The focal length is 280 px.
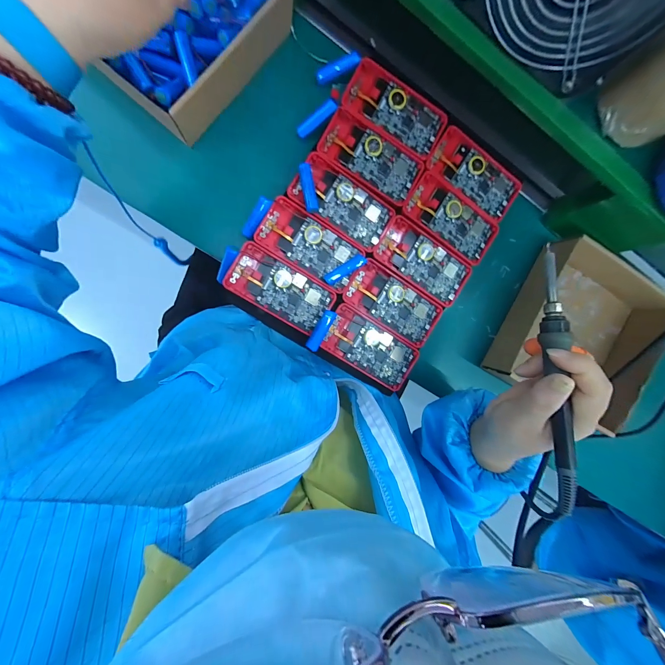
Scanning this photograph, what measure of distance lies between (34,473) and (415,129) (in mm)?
450

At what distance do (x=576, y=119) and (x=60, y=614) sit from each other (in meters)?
0.518

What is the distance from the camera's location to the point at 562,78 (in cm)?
25.7

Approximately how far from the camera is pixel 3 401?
0.505 ft

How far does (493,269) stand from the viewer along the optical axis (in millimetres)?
392

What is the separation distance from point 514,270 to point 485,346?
114 mm

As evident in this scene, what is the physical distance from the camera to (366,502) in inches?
9.18

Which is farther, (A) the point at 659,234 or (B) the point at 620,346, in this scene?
(B) the point at 620,346

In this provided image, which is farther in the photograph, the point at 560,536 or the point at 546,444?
the point at 560,536

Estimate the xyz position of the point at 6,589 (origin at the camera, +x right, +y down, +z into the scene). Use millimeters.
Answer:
(-123, 97, 106)

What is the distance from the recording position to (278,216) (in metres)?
0.333

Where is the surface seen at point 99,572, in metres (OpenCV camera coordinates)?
(-0.101, 0.104, 0.122)

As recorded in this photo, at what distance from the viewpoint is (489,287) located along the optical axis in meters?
0.391

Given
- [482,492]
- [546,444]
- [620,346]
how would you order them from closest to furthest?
[546,444] < [482,492] < [620,346]

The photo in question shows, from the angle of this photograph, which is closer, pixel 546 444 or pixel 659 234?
pixel 546 444

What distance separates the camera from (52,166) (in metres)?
0.182

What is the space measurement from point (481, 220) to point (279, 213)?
0.258m

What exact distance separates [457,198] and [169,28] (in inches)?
14.03

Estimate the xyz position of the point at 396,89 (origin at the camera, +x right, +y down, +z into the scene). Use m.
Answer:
(0.076, -0.289, 0.336)

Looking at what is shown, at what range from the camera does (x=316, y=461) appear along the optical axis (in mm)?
232

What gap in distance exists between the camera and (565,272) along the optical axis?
1.335ft

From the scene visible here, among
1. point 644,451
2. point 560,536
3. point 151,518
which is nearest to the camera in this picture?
point 151,518

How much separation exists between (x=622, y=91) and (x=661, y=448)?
62.4 cm
